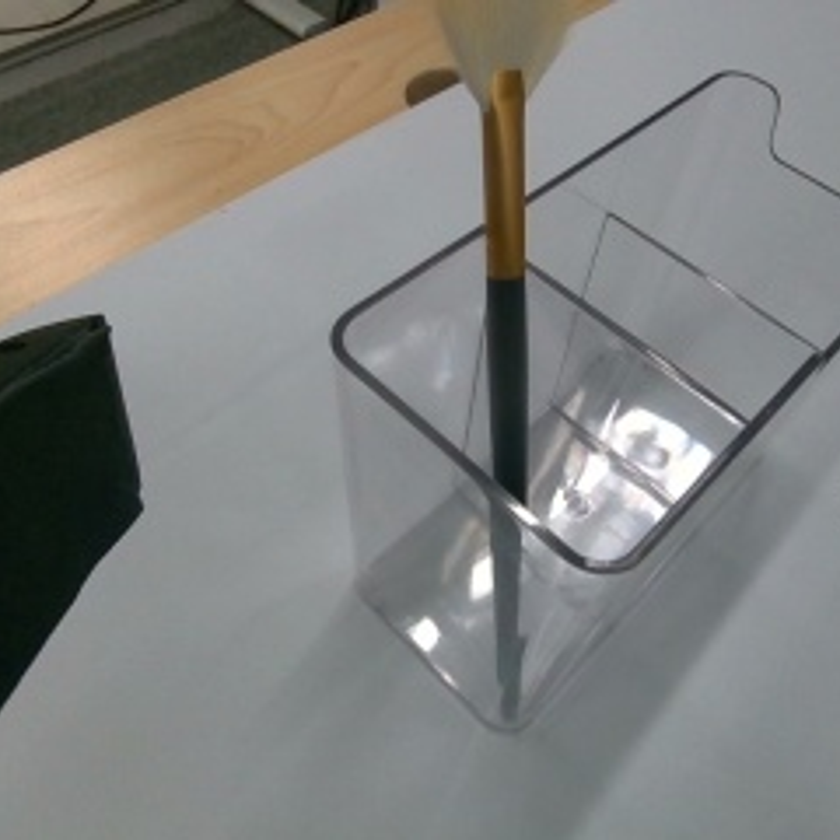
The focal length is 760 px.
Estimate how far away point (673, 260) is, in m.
0.172
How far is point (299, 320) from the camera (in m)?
0.259
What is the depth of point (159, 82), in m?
1.460
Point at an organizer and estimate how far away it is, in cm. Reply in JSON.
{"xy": [659, 288], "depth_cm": 18.1}
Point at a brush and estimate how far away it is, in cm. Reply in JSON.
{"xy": [509, 43], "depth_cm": 12.2}
